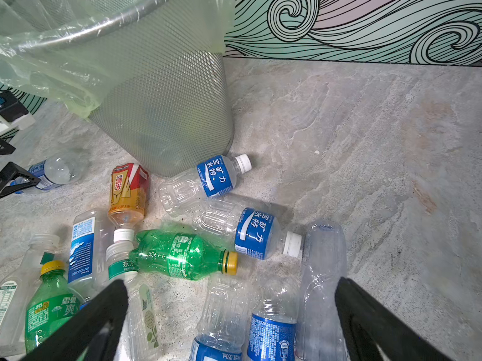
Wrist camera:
Which word wrongly describes where the white cap @ (291,250) is relative to the orange bottle @ (129,175), left or right?
left
Is it true that the orange bottle @ (129,175) is anywhere but the left half of the image?
no
